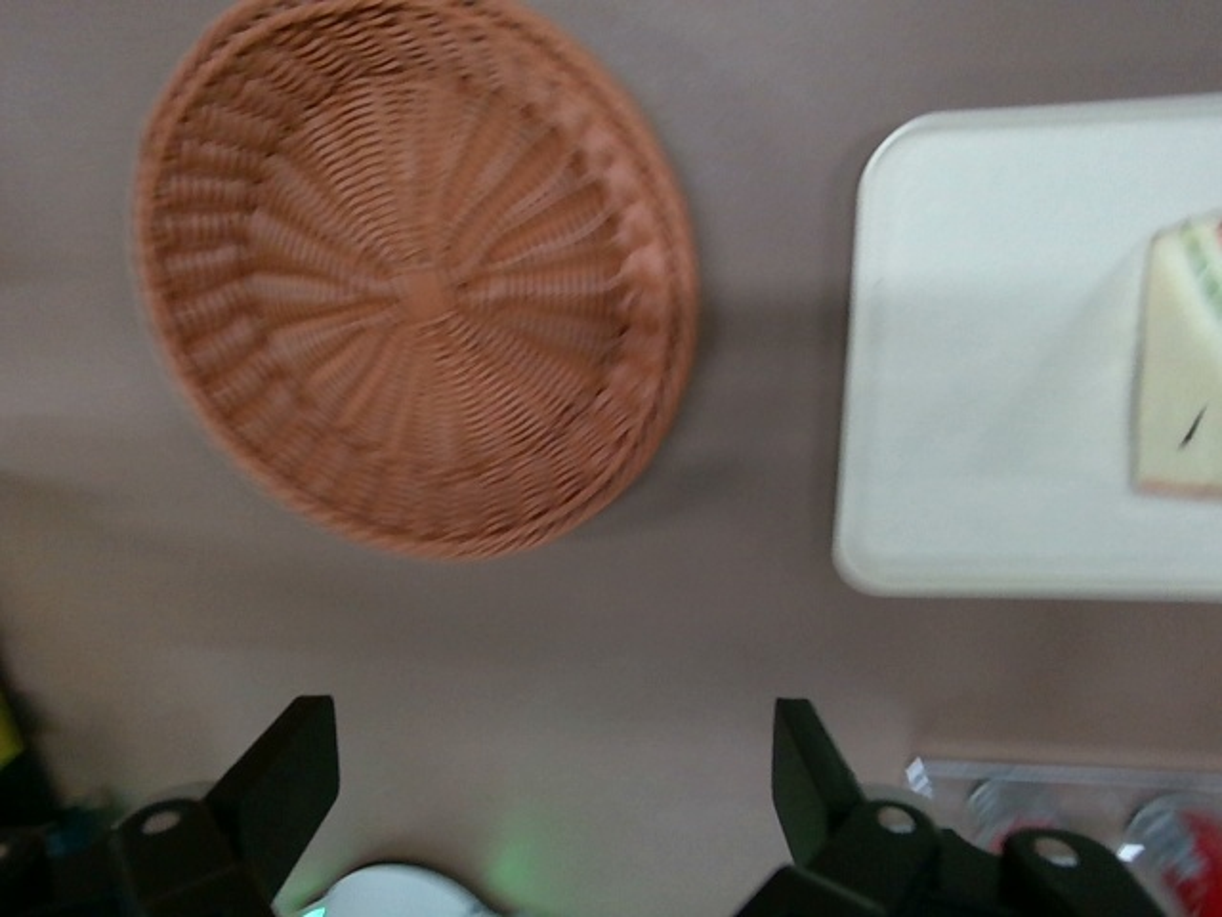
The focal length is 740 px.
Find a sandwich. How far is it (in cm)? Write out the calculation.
Location: (1182, 365)
Opposite edges: (1177, 226), (1177, 495)
Apparent size = 495 − 226 = 269 px
True size ≈ 15.0 cm
Distance = focal length × true size / apparent size = 740 × 15.0 / 269 = 41.3 cm
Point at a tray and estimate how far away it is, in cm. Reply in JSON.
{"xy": [993, 383], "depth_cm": 40.6}
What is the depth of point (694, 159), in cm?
38.0
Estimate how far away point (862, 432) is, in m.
0.42
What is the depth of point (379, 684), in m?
0.55
